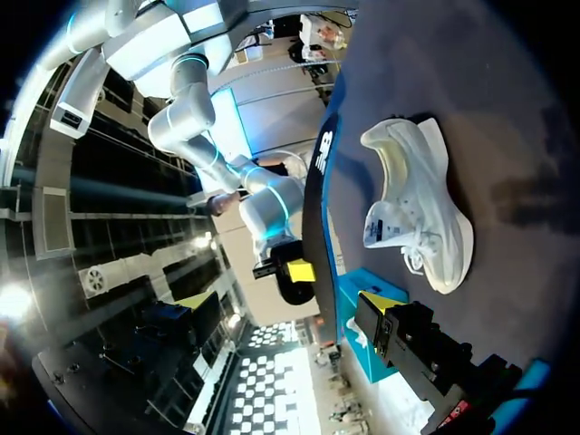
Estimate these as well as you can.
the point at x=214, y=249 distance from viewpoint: 5.99m
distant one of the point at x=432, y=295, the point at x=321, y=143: The point at x=432, y=295
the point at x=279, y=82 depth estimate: 2.10m
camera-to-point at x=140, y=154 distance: 3.40m
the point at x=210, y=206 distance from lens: 1.72m
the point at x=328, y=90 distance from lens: 2.05m
